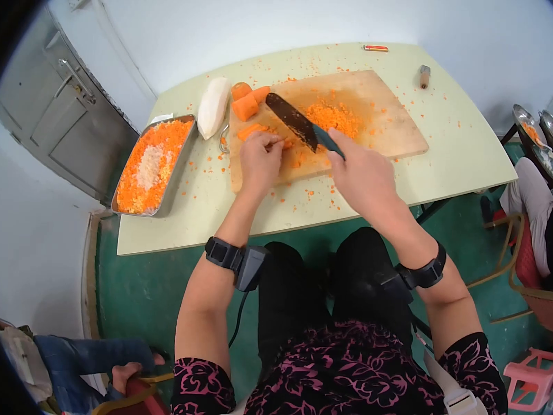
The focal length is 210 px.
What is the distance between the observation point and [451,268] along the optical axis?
0.21 meters

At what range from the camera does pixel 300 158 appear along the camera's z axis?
0.36 meters

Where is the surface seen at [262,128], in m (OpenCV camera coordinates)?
(-0.030, -0.155, 0.397)

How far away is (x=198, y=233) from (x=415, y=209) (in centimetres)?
111.0

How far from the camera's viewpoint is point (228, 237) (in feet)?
0.97

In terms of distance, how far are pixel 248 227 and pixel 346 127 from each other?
251 millimetres

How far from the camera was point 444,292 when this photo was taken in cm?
20.5

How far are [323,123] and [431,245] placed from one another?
28.0 centimetres

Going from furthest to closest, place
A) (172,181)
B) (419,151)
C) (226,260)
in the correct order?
(172,181), (419,151), (226,260)

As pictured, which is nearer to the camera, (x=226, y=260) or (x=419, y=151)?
(x=226, y=260)

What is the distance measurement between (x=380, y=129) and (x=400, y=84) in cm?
21.5

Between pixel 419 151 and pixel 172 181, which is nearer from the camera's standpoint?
pixel 419 151

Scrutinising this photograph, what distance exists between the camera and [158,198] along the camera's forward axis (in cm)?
36.7

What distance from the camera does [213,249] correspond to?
29.2 cm

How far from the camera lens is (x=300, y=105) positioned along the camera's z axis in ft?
1.34

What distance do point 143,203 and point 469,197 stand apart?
5.114ft

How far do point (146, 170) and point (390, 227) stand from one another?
0.44 metres

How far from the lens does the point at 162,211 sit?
14.50 inches

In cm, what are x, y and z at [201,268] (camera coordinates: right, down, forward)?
(-11.1, 8.8, 29.0)

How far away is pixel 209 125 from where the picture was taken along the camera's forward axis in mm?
421

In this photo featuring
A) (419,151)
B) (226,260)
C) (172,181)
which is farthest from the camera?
(172,181)

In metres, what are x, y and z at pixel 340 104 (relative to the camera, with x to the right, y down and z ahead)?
(0.128, -0.215, 0.389)
